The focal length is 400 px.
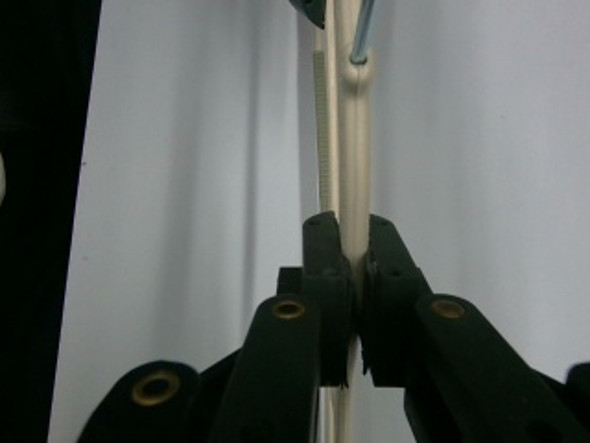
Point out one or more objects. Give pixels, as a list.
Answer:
- thin metal pin (364, 28)
- zip tie (321, 130)
- cable (351, 157)

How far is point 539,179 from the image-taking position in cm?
21.7

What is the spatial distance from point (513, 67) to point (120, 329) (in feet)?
0.83

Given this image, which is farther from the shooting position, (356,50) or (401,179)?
(401,179)

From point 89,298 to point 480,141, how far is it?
21.8 centimetres

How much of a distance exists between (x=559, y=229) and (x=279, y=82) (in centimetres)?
17.3

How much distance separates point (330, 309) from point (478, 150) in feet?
0.58

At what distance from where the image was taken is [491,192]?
214mm

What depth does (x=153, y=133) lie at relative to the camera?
0.682 feet

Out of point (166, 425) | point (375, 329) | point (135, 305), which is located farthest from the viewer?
point (135, 305)

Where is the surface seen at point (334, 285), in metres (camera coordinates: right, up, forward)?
(0.008, -0.013, 0.079)

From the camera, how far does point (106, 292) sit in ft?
0.64

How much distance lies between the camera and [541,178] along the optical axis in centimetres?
21.7

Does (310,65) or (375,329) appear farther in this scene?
(310,65)

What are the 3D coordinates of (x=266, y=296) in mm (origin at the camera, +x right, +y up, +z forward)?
(-14, -37, 199)

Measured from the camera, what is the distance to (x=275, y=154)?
21.0cm

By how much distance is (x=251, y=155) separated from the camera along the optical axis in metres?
0.21

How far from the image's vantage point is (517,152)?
218 mm
